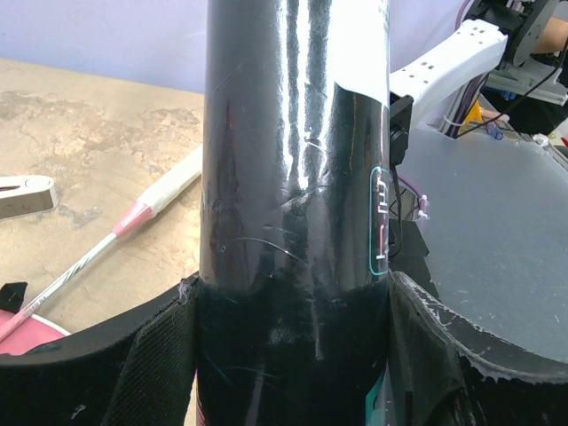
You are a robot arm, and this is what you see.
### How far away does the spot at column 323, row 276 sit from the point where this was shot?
It's about 10.4 centimetres away.

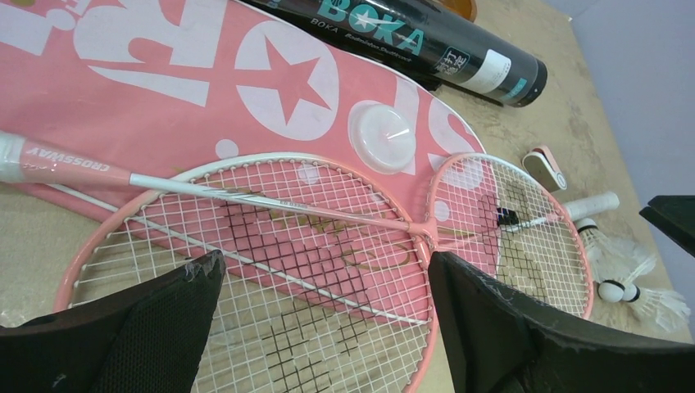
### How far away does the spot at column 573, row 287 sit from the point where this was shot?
It's about 44.2 centimetres away.

